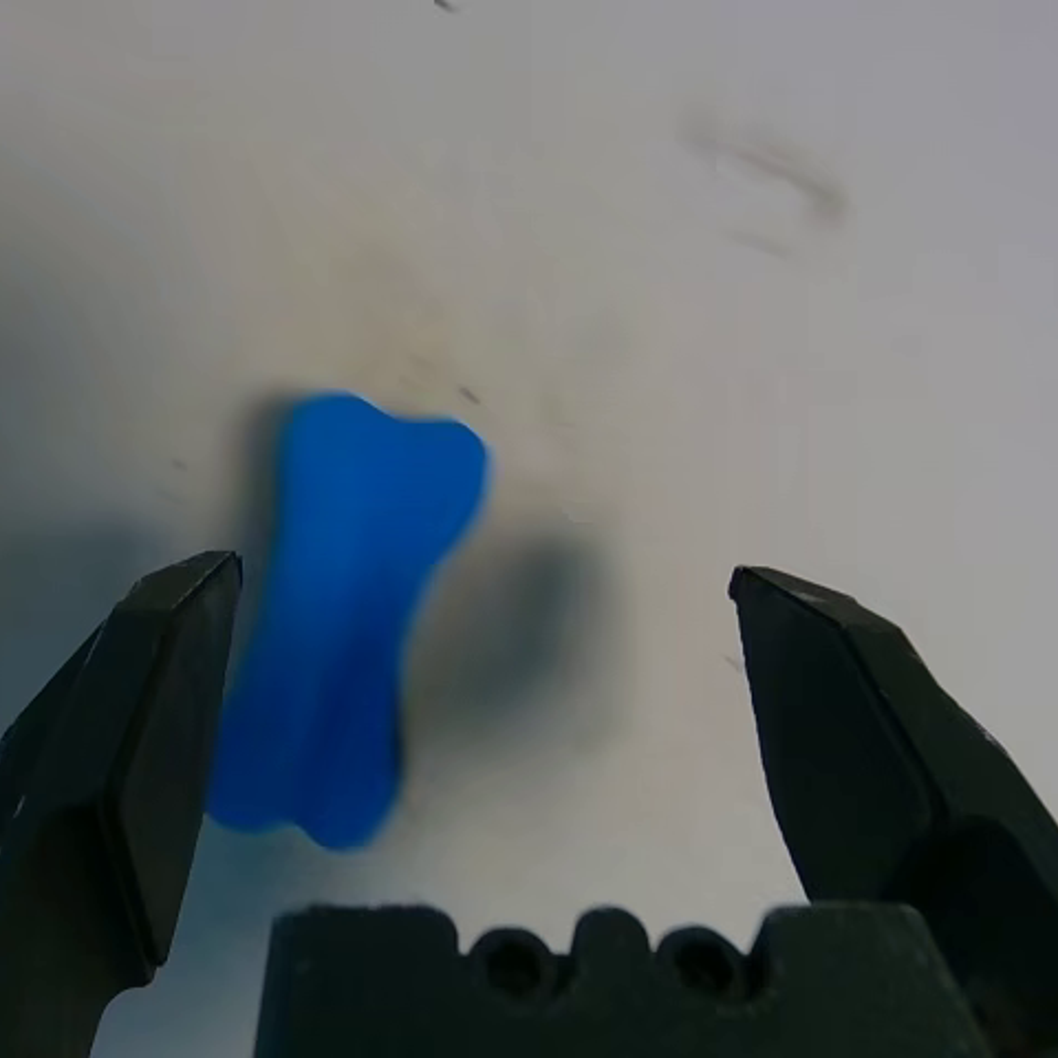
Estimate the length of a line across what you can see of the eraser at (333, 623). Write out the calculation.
Actual size: about 6.4 cm
Opposite edges: (281, 822), (388, 413)
Size in pixels = sqrt((388 - 281)^2 + (822 - 413)^2) = 423 px
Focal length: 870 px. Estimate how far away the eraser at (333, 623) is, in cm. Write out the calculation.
Distance = focal length * actual size / size in pixels = 870 * 6.4 / 423 = 13.2 cm
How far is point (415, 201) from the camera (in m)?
0.149
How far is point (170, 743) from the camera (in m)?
0.090
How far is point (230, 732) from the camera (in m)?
0.130
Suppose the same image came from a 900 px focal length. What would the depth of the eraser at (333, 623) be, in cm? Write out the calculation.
Distance = focal length * actual size / size in pixels = 900 * 6.4 / 423 = 13.6 cm
